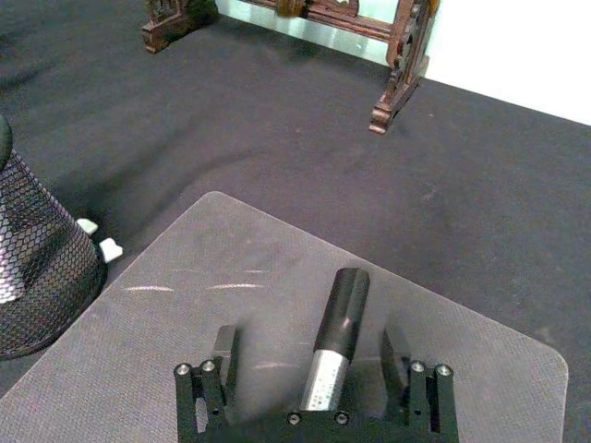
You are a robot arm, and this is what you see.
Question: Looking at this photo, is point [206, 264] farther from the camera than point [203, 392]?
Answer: Yes

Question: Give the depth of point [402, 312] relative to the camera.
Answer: It's roughly 19.5 centimeters from the lens.

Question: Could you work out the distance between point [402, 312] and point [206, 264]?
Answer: approx 11.4 centimeters

